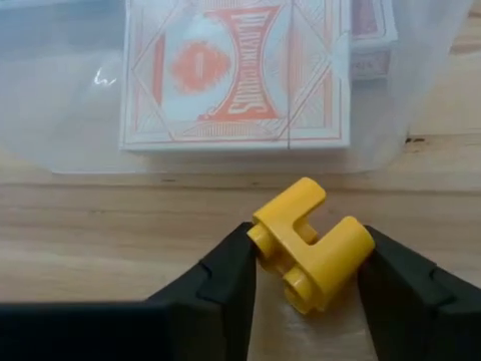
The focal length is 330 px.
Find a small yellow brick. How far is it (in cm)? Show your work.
Pixel: (309, 243)
Opposite edges: (277, 196), (343, 286)
Apparent size = sqrt((343 - 277)**2 + (286 - 196)**2) = 112 px
True size ~ 3.0 cm
Depth = focal length * true size / apparent size = 330 * 3.0 / 112 = 8.8 cm
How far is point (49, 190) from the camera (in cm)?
15.4
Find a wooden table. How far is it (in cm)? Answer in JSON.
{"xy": [476, 216], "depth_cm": 11.4}
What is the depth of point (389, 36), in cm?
13.5
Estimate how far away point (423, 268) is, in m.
0.073
